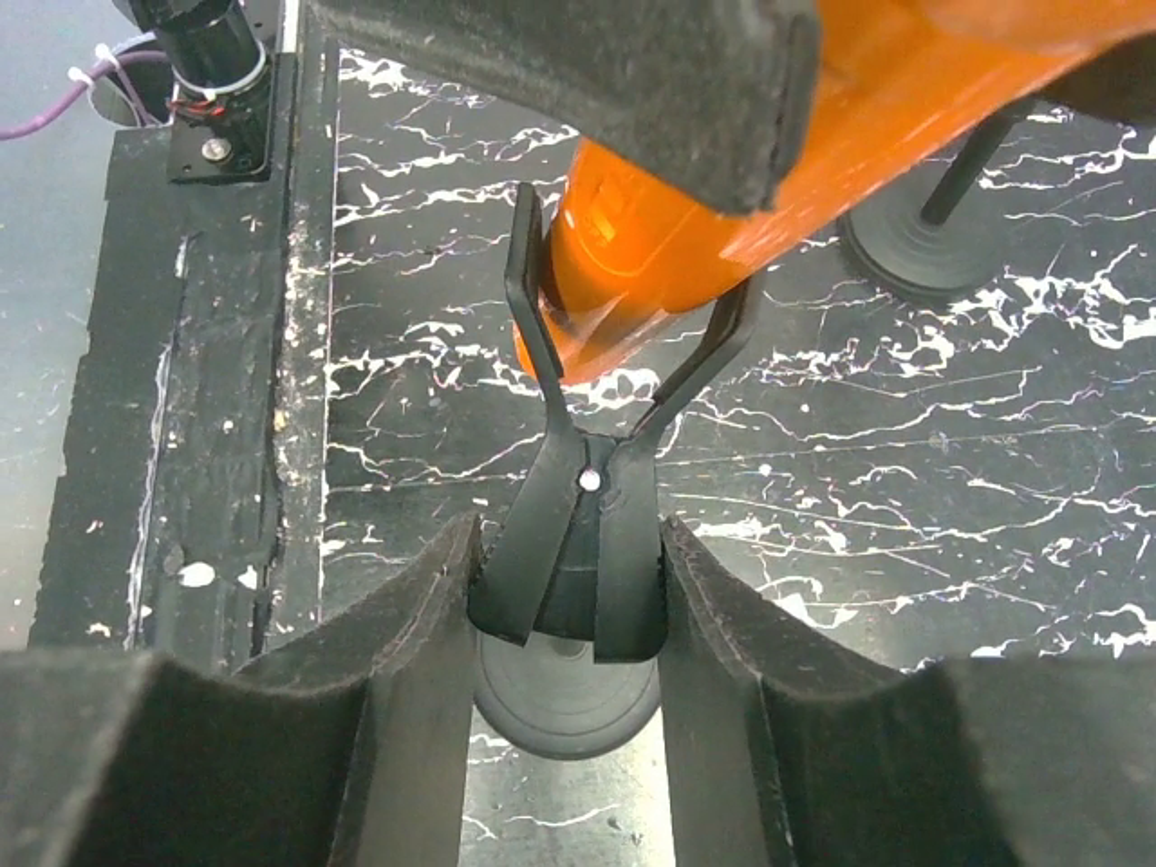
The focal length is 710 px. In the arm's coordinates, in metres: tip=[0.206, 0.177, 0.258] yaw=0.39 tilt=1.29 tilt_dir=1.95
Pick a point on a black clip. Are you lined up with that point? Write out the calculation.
Black clip: at (571, 569)
Where the gripper would land if it went straight down: (571, 534)
Gap right in the image ≈ 0.000 m
Gap up in the image ≈ -0.013 m
Image right, in the arm's axes = (cos(yaw), sin(yaw)) = (cos(0.39), sin(0.39)) = (0.925, 0.380)
Image up, in the arm's axes = (-sin(yaw), cos(yaw)) = (-0.380, 0.925)
Move = gap right × image right + gap up × image up = 0.000 × (0.925, 0.380) + (-0.013) × (-0.380, 0.925) = (0.005, -0.012) m
New position = tip + move = (0.206, 0.177) + (0.005, -0.012) = (0.211, 0.165) m
Length of the move = √(0.005² + (-0.012)²) = 0.013 m
Lined up (within 0.02 m)? 0.013 < 0.02, so yes
